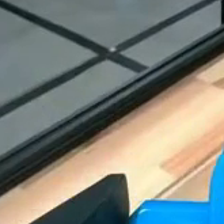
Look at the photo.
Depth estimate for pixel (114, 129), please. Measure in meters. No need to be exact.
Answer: 0.40
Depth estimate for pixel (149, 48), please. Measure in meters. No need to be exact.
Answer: 2.37
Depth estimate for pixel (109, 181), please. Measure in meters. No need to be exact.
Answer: 0.10
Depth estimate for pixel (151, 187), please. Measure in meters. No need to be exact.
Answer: 0.34
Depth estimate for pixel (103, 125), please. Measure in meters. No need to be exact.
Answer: 0.41
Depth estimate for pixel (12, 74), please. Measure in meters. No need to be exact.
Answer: 2.37
